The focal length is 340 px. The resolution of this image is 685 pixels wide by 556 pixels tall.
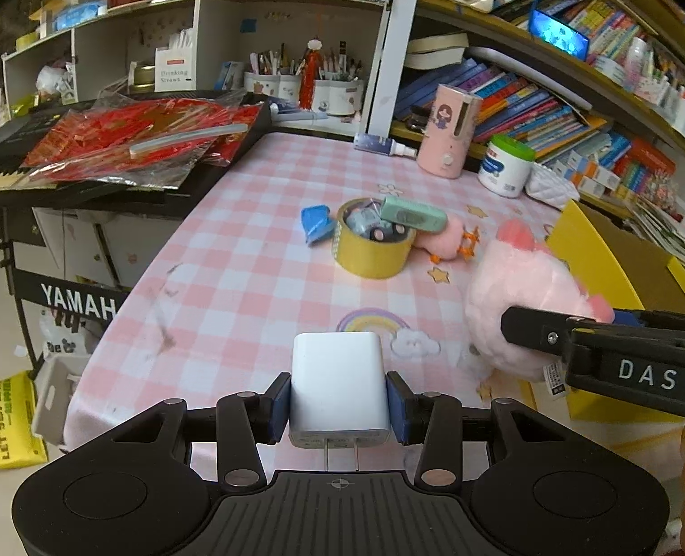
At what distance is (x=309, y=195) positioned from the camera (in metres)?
0.44

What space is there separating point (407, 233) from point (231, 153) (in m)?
0.28

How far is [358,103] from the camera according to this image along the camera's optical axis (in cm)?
73.6

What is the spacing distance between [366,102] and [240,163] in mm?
300

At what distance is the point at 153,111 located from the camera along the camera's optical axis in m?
0.49

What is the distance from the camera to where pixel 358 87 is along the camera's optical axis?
2.316ft

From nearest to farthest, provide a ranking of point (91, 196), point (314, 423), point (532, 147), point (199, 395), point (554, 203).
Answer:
point (314, 423), point (199, 395), point (91, 196), point (554, 203), point (532, 147)

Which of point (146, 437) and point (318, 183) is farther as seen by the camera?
point (318, 183)

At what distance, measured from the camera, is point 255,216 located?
38.7 cm

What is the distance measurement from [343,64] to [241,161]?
423 mm

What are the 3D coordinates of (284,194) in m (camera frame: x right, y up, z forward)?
(-0.077, 0.111, 0.434)

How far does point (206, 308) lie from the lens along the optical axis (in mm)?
273

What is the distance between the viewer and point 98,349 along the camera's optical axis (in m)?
0.22

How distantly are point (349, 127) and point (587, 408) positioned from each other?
691mm

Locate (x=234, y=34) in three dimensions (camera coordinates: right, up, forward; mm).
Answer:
(-280, 645, 679)

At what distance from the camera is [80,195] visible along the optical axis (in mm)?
353

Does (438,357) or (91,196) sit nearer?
(438,357)

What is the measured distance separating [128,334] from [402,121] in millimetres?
648

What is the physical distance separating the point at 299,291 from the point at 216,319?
0.263ft

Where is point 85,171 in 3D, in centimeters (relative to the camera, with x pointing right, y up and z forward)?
(-33.3, 14.5, 32.6)

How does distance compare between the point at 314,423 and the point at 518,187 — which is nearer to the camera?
the point at 314,423

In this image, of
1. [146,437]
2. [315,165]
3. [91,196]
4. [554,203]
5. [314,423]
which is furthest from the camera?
[554,203]

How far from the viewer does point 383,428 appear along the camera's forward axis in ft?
0.38
